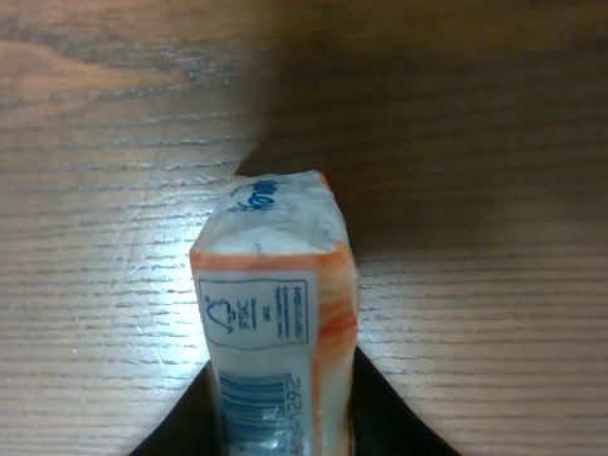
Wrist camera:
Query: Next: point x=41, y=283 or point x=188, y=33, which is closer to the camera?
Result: Point x=188, y=33
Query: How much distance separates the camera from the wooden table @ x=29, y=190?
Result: 4.3 inches
